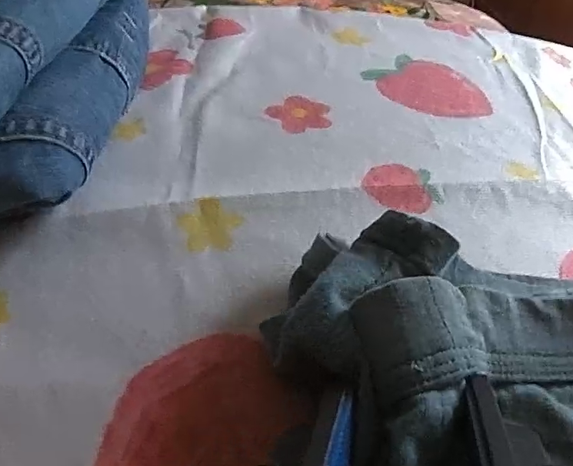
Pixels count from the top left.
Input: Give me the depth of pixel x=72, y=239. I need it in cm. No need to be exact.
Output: 17
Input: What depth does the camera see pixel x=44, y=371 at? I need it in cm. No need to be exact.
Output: 13
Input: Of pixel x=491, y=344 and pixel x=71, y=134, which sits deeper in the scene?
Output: pixel x=71, y=134
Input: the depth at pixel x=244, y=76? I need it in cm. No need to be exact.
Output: 26
